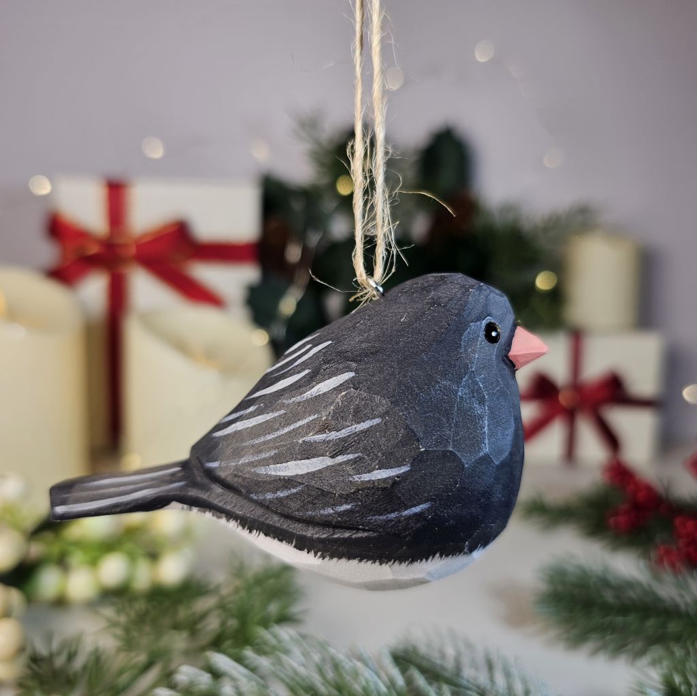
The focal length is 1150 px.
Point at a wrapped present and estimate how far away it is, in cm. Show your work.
Position in the image: (149, 262)
Edge pixels: (90, 440), (212, 183)
Apparent size = sqrt((212 - 90)^2 + (440 - 183)^2) = 284 px
Real size: about 16.7 cm
Distance = focal length * real size / apparent size = 1150 * 16.7 / 284 = 67.6 cm
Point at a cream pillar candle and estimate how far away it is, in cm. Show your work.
Position in the image: (185, 377)
Edge pixels: (124, 465), (231, 317)
Apparent size = sqrt((231 - 124)^2 + (465 - 317)^2) = 183 px
Real size: about 9.9 cm
Distance = focal length * real size / apparent size = 1150 * 9.9 / 183 = 62.2 cm
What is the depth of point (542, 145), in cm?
72.4
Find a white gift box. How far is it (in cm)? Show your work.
Position in the image: (141, 285)
Edge pixels: (91, 441), (216, 182)
Apparent size = sqrt((216 - 91)^2 + (441 - 182)^2) = 288 px
Real size: about 17.0 cm
Distance = focal length * real size / apparent size = 1150 * 17.0 / 288 = 67.9 cm
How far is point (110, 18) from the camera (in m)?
0.704
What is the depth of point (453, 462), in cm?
38.4
